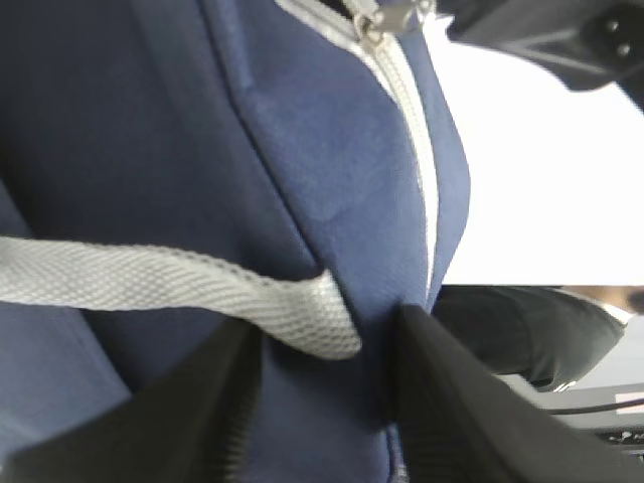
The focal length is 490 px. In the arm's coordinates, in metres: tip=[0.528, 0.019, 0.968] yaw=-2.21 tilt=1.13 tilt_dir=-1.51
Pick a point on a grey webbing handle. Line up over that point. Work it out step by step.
Grey webbing handle: pixel (192, 287)
Where the gripper would land: (333, 371)
Gap right in the image ≈ -0.034 m
Gap up in the image ≈ 0.017 m
Image right, in the arm's axes = (cos(yaw), sin(yaw)) = (cos(-2.21), sin(-2.21)) = (-0.597, -0.803)
Image up, in the arm's axes = (-sin(yaw), cos(yaw)) = (0.803, -0.597)
Move = gap right · image right + gap up · image up = -0.034 · (-0.597, -0.803) + 0.017 · (0.803, -0.597) = (0.034, 0.017) m
Target = tip + move = (0.528, 0.019) + (0.034, 0.017) = (0.562, 0.036) m
Distance to move = √(0.034² + 0.017²) = 0.038 m
Already lined up (within 0.02 m)? 0.038 ≥ 0.02, so no
